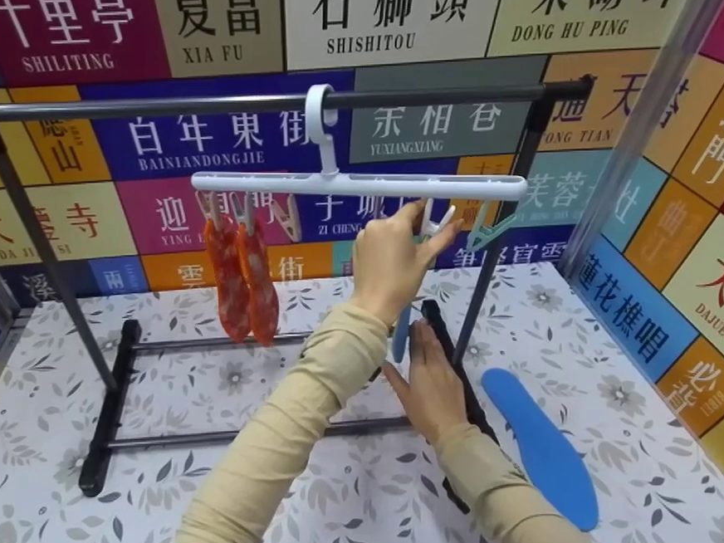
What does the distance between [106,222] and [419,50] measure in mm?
626

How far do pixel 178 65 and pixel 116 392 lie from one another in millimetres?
521

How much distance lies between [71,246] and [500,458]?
0.819 metres

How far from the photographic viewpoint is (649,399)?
2.599ft

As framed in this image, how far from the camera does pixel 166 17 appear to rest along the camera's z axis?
567 millimetres

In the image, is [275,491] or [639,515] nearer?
[275,491]

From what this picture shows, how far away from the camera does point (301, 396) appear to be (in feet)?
1.240

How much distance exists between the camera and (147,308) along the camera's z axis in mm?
851

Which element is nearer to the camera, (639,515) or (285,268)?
(639,515)

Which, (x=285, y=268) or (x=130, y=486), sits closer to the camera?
(x=130, y=486)

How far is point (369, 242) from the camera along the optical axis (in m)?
0.427

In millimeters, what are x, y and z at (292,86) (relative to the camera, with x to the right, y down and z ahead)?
(-109, -284, 666)

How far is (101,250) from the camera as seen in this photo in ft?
2.674

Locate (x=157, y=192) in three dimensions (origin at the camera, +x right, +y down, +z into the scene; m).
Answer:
(-0.376, -0.146, 0.761)

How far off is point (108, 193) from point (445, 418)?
0.676 m

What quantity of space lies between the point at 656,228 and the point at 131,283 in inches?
39.79

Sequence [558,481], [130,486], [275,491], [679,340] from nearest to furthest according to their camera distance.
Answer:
[275,491], [130,486], [558,481], [679,340]

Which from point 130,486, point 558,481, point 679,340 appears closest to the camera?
point 130,486

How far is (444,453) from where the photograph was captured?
51.6cm

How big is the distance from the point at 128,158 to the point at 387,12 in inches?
18.58

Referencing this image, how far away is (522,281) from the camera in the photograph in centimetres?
99.7

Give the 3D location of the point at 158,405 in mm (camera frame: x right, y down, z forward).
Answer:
(-338, 224, 685)

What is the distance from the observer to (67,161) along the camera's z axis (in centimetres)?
68.6
